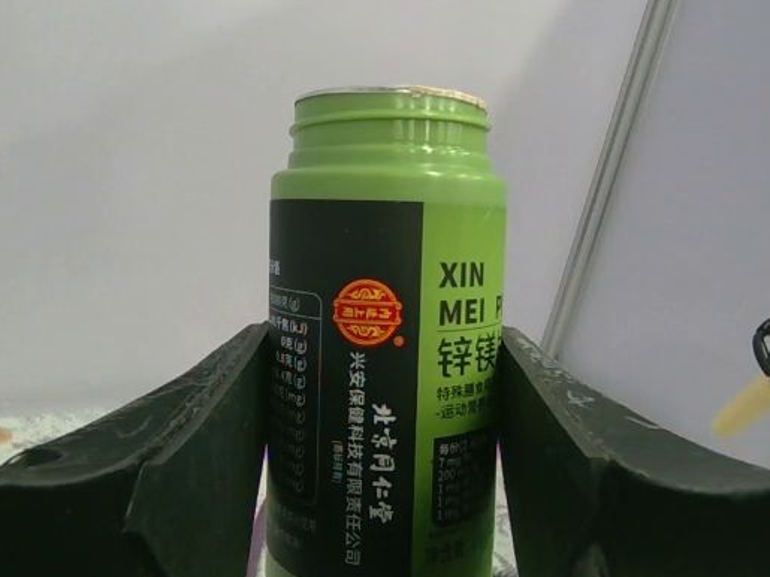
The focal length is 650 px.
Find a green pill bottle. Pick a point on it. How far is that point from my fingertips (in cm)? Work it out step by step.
Where the fingertips would meet: pixel (382, 340), depth: about 14.9 cm
Green pill bottle: pixel (386, 193), depth: about 11.2 cm
Ahead = object depth - fingertip depth = 11.2 - 14.9 = -3.7 cm
Right of the fingertips: about 0.1 cm
Down from the fingertips: about -3.0 cm
Distance = sqrt(ahead^2 + right^2 + down^2) = sqrt((-3.7)^2 + 0.1^2 + (-3.0)^2) = 4.8 cm
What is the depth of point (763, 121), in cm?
84.7
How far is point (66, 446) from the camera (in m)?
0.08
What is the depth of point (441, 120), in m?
0.12
